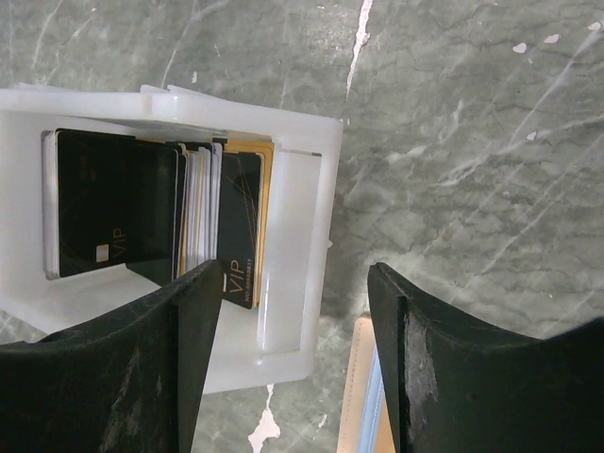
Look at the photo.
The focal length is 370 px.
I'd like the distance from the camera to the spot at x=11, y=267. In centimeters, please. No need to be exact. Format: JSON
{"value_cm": 21}

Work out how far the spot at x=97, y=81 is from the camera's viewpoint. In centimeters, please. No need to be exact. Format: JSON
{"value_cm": 27}

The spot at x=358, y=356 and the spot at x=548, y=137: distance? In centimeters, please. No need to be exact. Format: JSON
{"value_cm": 13}

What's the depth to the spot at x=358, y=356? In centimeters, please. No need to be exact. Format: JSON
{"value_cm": 19}

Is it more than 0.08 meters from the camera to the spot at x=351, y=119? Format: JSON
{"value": true}

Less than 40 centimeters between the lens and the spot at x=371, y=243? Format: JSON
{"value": true}

